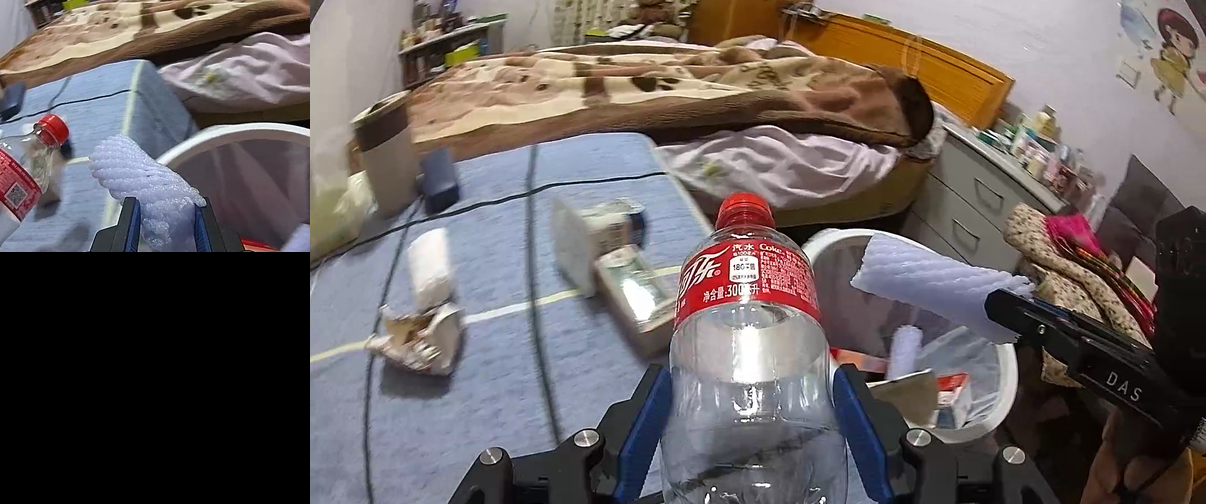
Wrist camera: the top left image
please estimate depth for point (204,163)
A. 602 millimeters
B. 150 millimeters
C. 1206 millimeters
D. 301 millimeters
D
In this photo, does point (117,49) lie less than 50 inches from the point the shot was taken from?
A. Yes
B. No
A
